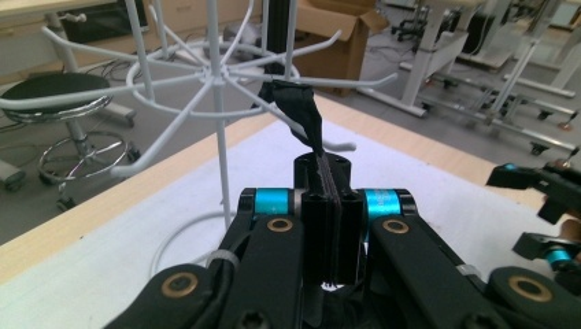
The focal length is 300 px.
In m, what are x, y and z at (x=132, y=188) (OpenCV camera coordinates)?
(-0.219, 0.033, 0.409)

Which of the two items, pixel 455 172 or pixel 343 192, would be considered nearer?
pixel 343 192

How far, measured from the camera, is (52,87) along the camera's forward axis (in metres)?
1.042

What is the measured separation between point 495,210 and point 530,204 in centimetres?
6.6

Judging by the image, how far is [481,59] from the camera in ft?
8.821

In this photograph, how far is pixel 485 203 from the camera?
0.406 metres

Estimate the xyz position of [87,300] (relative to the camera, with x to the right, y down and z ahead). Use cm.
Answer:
(-18.5, 12.4, 26.8)

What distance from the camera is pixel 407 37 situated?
3.327 metres

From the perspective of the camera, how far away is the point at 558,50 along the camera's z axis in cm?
297.7

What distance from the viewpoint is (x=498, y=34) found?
3.065 meters

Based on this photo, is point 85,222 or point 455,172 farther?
point 455,172

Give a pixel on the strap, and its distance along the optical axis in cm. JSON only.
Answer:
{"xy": [311, 119], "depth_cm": 12.0}

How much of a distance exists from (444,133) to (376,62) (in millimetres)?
1147

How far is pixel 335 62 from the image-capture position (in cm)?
193.7

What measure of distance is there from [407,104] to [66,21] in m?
2.383

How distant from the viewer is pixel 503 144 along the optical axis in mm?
1749

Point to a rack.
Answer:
[211, 76]

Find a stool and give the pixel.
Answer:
[55,93]

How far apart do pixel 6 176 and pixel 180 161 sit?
1209mm

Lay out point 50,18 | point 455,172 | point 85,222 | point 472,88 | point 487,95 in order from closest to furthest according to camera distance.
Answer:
1. point 85,222
2. point 455,172
3. point 50,18
4. point 487,95
5. point 472,88
